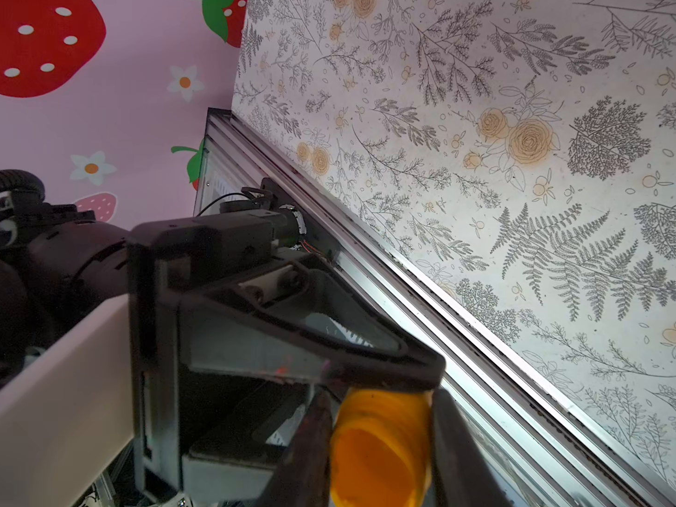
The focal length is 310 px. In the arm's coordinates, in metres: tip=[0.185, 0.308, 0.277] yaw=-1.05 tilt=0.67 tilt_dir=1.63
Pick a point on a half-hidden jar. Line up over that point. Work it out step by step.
Half-hidden jar: pixel (379, 453)
Where the gripper would land: (381, 412)
Offset right in the image ≈ 0.009 m
Offset up in the image ≈ 0.001 m
Image right, in the arm's axes = (cos(yaw), sin(yaw)) = (cos(-1.05), sin(-1.05)) = (0.498, -0.867)
Image up, in the arm's axes = (-sin(yaw), cos(yaw)) = (0.867, 0.498)
Move = offset right · image right + offset up · image up = 0.009 · (0.498, -0.867) + 0.001 · (0.867, 0.498) = (0.005, -0.007) m
Target = tip + move = (0.185, 0.308) + (0.005, -0.007) = (0.190, 0.301) m
Length of the move = √(0.005² + (-0.007)²) = 0.009 m
Lined up already (within 0.02 m)? 0.009 < 0.02, so yes
